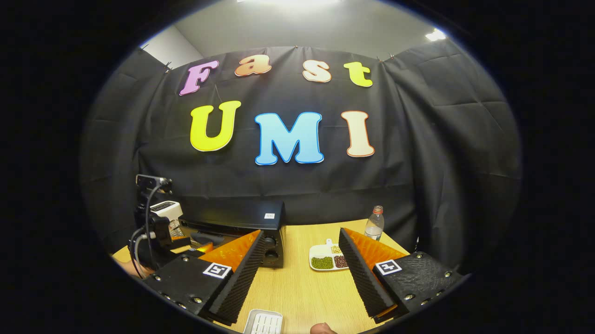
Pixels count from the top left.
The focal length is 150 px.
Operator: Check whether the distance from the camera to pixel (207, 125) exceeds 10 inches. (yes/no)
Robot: Yes
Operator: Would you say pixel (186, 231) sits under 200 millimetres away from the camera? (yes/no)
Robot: No
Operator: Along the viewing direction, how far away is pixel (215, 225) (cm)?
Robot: 33.0 centimetres
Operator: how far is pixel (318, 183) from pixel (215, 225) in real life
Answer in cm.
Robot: 50.4 centimetres
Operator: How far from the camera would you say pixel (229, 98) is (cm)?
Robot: 66.2 centimetres
